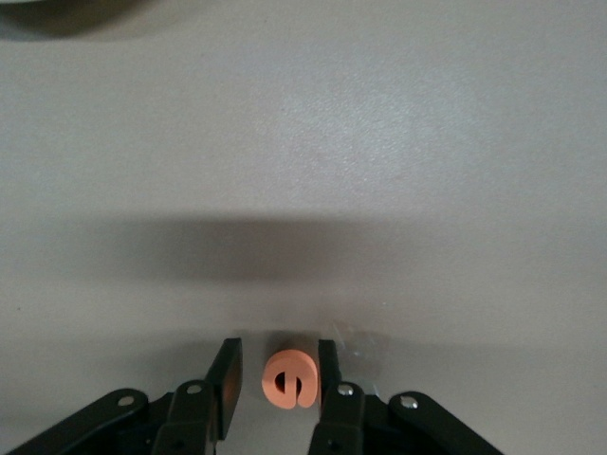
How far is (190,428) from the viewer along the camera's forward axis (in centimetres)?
9.0

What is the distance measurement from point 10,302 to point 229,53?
0.16m

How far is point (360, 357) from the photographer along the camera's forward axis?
0.570 ft

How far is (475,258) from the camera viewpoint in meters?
0.17

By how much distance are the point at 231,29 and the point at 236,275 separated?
0.11 metres

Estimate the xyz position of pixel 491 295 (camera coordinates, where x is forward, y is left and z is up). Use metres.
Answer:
(0.170, -0.086, -0.031)

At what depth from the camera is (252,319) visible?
0.566 feet

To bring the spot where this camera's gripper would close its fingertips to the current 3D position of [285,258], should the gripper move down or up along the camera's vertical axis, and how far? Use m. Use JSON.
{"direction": "up", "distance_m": 0.046}

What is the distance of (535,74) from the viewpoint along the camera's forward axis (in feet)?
0.52

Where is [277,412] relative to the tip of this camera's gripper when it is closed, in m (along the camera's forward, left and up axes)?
(0.013, 0.003, -0.030)

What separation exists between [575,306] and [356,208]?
113 millimetres

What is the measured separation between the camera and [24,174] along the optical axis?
0.17 m

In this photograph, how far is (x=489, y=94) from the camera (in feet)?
0.53

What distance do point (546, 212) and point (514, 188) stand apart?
1.9 centimetres

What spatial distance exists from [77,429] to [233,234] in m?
0.09

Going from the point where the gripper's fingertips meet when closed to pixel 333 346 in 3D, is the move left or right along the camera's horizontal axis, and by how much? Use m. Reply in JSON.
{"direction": "right", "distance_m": 0.022}

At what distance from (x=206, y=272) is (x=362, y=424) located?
101 millimetres

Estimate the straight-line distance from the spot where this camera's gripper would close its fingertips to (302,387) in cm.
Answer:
1.7

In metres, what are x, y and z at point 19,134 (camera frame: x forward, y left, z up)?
(0.166, 0.130, 0.043)

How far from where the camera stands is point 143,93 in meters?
0.16

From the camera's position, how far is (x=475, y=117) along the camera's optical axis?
16.2 cm

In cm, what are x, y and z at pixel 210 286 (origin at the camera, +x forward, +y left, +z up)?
(17.1, 4.5, -2.7)
